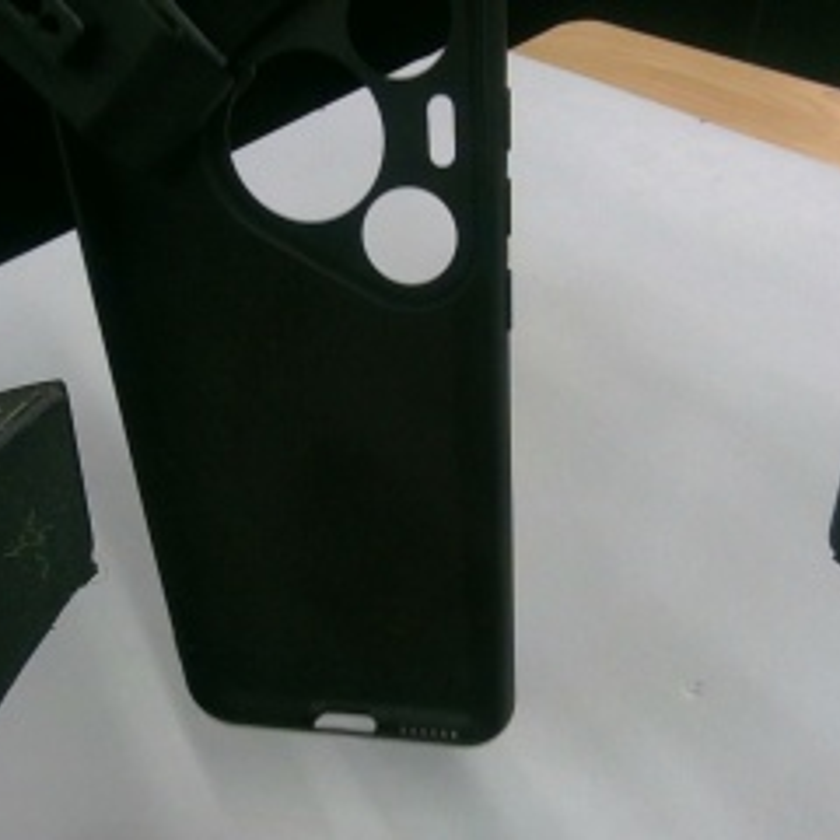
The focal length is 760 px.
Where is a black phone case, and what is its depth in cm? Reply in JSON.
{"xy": [309, 376], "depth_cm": 14.4}
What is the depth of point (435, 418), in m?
0.143
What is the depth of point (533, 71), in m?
0.484
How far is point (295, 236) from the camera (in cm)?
13.6
